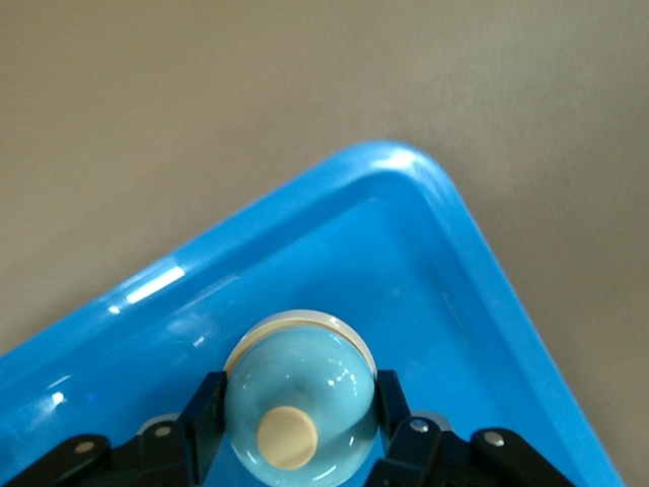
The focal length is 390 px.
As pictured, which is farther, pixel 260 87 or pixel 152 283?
pixel 260 87

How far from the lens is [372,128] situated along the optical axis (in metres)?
0.203

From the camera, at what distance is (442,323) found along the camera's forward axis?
0.675 feet

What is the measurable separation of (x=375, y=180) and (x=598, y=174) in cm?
12.1

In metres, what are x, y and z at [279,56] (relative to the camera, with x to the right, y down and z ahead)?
(-0.025, -0.098, 0.202)

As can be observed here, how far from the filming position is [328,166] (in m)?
0.172

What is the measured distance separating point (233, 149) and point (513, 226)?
15.2 cm

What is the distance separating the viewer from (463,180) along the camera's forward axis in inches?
7.99

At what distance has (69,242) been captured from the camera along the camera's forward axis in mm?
210

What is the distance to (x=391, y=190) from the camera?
7.40 inches

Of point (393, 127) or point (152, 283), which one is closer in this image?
point (152, 283)

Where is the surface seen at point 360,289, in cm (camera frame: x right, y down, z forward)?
(1.8, 2.3, 20.6)

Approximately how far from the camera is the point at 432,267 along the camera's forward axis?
0.201 m

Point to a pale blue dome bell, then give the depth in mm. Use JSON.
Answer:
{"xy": [296, 402], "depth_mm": 128}

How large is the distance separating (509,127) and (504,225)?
5.1 centimetres

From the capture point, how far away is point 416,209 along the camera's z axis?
18.6cm

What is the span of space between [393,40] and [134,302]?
7.10 inches
